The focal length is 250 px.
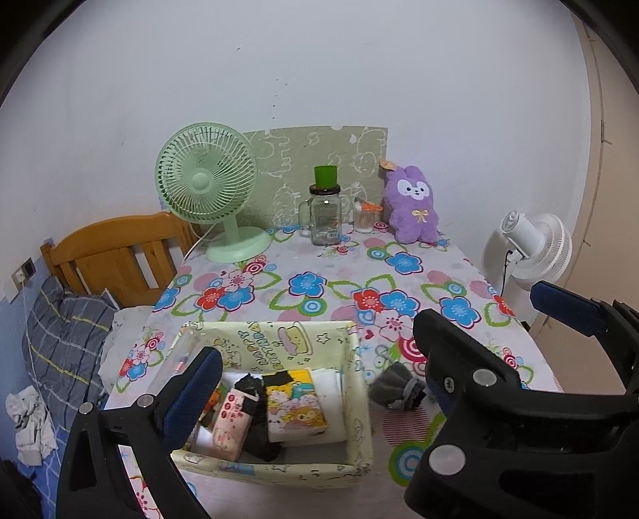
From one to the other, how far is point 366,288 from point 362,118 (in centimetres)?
45.1

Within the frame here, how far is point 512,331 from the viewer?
330 millimetres

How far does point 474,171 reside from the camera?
0.627 m

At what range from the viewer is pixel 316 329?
25.0 cm

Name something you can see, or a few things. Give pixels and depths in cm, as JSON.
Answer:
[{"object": "pink packet", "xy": [229, 418], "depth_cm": 21.5}, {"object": "black sock", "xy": [255, 415], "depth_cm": 21.6}, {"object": "pale yellow box", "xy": [355, 383], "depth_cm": 19.4}, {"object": "green fan", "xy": [205, 184], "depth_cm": 39.7}, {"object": "yellow cartoon packet", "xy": [295, 403], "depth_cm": 20.5}]

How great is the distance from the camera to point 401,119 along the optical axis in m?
0.544

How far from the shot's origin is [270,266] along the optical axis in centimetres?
52.6

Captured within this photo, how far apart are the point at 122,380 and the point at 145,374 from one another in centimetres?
5.1

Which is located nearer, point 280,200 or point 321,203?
point 321,203

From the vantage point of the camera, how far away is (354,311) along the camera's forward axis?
15.92 inches

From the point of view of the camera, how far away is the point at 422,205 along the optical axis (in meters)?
0.566

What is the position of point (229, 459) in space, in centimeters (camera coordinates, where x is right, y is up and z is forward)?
(-9.6, -18.6, 19.0)

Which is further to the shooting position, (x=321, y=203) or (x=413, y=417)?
(x=321, y=203)

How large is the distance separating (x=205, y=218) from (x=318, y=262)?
263 millimetres

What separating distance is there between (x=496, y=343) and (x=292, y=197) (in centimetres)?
60.3

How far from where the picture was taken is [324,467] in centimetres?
13.2

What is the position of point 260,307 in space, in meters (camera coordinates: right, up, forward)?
(-0.107, -0.049, 0.421)

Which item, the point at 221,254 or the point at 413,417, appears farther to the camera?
the point at 221,254
